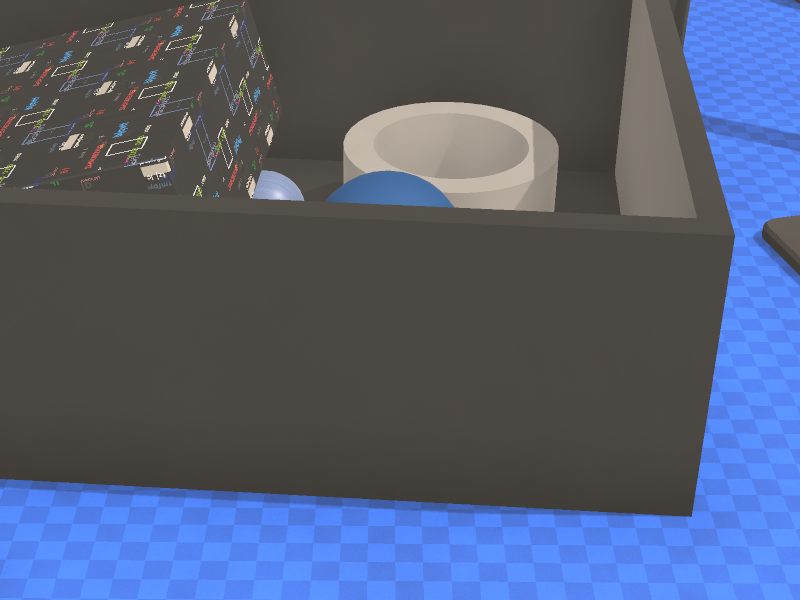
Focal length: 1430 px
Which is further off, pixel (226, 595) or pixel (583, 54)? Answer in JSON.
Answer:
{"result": "pixel (583, 54)"}
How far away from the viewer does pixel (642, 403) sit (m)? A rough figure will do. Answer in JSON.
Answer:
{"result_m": 0.51}
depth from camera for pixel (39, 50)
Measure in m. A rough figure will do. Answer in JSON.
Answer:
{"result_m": 0.72}
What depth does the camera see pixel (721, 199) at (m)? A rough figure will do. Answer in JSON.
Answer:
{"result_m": 0.50}
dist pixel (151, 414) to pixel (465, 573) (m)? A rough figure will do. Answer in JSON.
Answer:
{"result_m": 0.13}
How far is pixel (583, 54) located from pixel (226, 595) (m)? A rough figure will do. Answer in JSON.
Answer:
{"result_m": 0.38}
